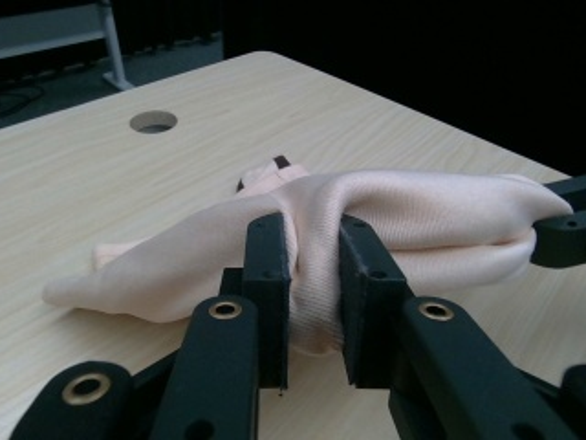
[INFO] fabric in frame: Yes.
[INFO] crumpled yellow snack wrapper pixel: Not visible.
